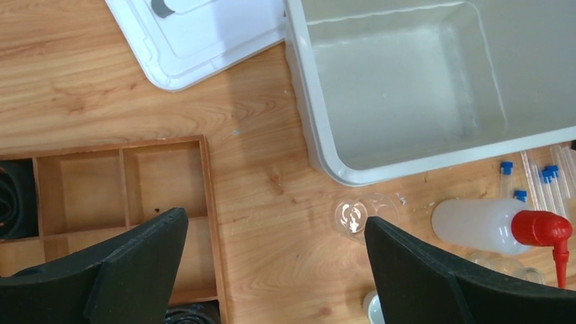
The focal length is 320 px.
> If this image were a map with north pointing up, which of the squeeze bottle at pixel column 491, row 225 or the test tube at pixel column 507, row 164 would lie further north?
the test tube
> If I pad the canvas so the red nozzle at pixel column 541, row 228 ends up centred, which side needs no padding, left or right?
left
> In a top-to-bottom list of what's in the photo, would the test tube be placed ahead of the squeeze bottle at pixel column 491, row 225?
yes
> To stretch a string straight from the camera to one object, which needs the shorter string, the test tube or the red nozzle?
the red nozzle
